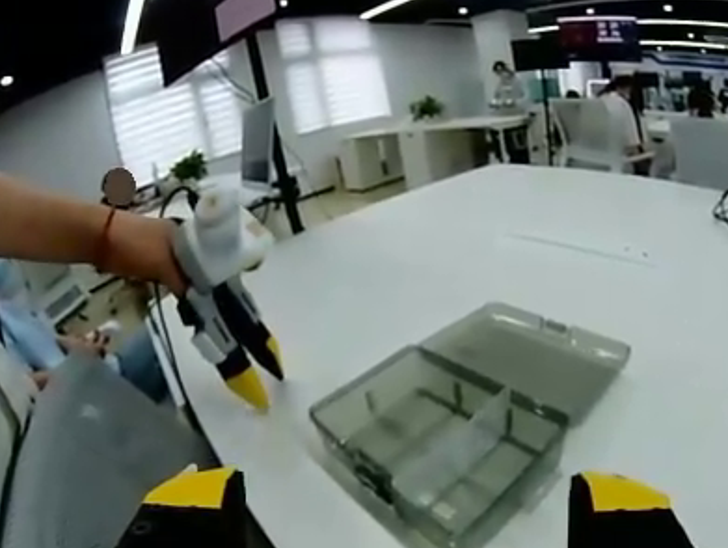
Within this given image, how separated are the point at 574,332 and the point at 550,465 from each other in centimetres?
14.9

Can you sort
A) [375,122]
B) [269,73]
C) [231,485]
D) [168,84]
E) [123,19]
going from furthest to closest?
[375,122]
[269,73]
[123,19]
[168,84]
[231,485]

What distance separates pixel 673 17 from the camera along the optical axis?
368.7 cm

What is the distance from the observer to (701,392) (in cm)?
24.0

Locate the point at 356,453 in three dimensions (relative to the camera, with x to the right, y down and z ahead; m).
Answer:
(-0.007, 0.120, 0.245)

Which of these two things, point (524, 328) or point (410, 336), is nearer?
point (524, 328)

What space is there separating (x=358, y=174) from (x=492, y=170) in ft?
12.912

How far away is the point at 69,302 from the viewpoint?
2111mm

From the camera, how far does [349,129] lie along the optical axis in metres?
5.499

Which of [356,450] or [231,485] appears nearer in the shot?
[231,485]

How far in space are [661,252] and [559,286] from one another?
8.51 inches

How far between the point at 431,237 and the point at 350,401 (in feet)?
1.578

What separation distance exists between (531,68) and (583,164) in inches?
78.67

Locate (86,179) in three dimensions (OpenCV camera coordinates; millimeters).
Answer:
(-3519, -1228, 3961)

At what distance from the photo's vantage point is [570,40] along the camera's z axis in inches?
84.70

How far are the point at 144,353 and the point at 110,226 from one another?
827mm

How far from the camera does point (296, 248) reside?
2.806ft

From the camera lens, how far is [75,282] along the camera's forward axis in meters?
2.273

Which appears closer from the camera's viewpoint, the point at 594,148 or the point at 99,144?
the point at 594,148

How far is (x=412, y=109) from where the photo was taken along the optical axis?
4563 millimetres

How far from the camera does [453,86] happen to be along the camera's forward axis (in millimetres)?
6211

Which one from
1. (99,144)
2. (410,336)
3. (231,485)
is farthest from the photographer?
(99,144)

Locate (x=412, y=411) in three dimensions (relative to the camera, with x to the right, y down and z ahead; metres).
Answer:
(0.041, 0.120, 0.329)
